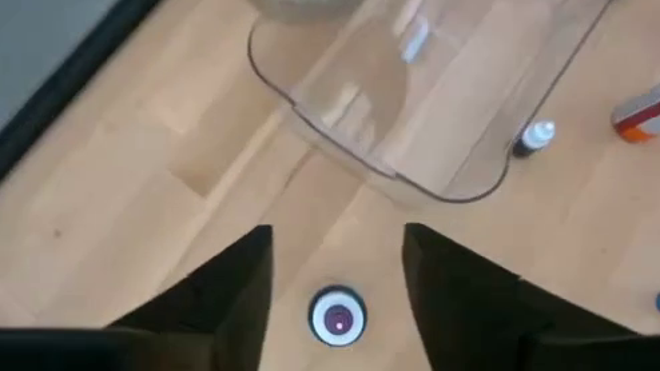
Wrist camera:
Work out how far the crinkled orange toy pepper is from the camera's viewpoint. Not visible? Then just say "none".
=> none
Locate the purple cap and estimate the distance from the camera (mm). Not visible? Then just say "none".
=> (337, 318), 307 mm
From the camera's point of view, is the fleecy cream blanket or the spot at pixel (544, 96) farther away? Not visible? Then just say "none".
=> none
